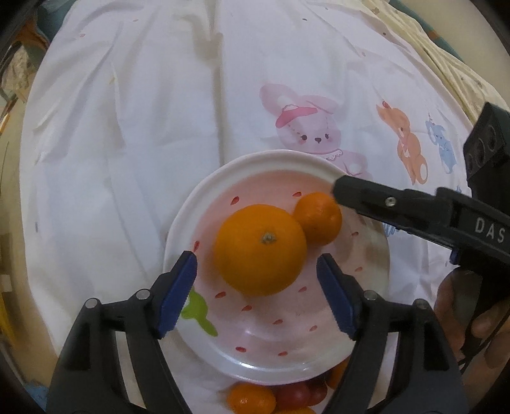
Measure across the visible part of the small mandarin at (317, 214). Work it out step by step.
True size: about 4.4 cm
Endpoints: (306, 194), (333, 241)
Size in the image = sqrt((333 - 306)^2 + (241 - 194)^2) = 54 px
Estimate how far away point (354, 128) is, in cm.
20.0
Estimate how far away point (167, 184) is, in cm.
14.4
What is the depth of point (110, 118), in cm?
13.5
